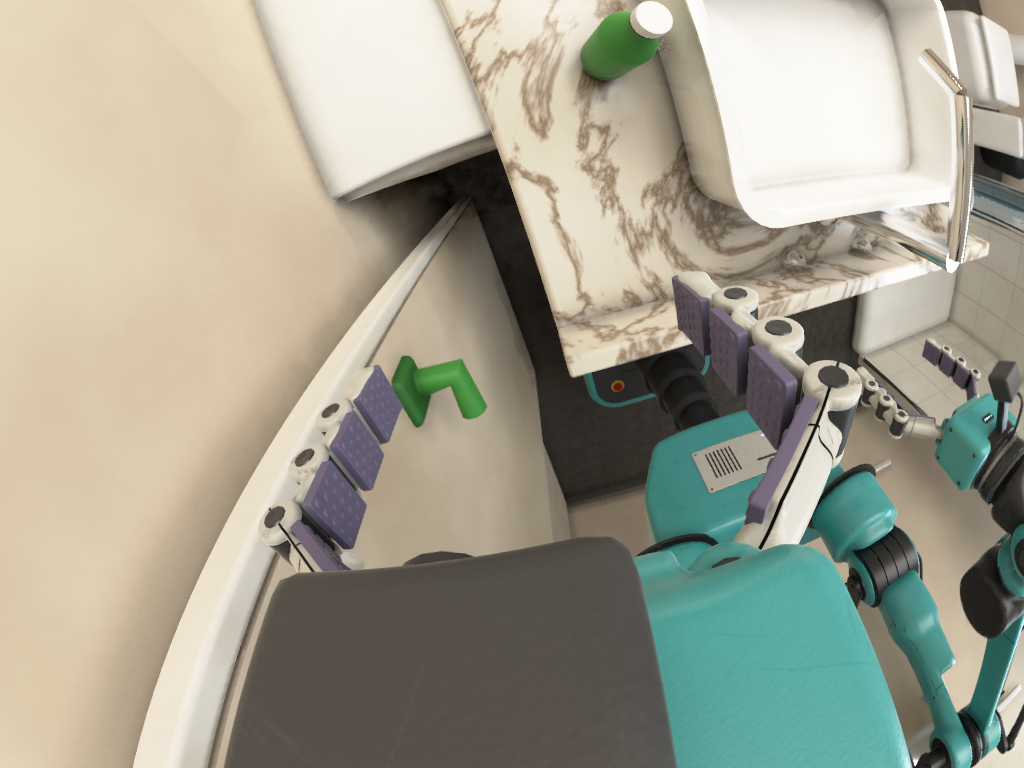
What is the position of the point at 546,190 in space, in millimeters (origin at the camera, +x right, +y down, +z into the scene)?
(42, -238, 448)

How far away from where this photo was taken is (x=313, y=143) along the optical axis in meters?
0.414

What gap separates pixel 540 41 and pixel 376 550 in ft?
1.774

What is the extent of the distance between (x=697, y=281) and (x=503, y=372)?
811 millimetres

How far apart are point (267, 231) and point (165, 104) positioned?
0.556 feet

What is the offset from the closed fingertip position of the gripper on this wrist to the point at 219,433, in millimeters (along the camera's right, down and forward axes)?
(-210, 50, 74)

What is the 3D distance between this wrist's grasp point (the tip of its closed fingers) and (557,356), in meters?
1.455

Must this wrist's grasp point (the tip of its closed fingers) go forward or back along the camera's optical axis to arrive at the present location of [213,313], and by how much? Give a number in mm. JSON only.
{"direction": "forward", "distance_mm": 89}

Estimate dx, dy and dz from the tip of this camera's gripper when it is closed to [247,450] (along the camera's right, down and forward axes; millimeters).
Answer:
(-201, 64, 97)

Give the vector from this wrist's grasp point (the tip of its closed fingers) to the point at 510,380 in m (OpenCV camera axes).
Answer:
(-0.010, 0.006, 0.843)

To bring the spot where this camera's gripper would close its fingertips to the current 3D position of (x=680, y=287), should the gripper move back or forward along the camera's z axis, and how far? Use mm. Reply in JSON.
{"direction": "back", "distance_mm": 22}

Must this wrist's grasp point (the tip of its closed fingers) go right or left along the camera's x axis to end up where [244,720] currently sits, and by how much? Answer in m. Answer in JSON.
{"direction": "left", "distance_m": 0.025}

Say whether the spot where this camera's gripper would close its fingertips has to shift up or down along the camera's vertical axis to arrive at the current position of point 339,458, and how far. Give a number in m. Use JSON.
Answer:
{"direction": "down", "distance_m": 0.039}

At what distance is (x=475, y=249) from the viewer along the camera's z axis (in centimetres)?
102.7

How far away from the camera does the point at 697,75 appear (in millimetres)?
292

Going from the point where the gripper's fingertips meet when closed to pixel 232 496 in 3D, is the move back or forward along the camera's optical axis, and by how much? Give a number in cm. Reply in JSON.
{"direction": "forward", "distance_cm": 7.0}

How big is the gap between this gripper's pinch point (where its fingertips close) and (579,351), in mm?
345

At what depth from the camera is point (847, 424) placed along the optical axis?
0.217 feet

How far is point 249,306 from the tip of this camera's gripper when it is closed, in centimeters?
26.8

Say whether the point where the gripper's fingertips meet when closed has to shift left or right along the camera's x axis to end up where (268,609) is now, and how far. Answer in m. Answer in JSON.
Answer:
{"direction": "left", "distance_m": 0.027}
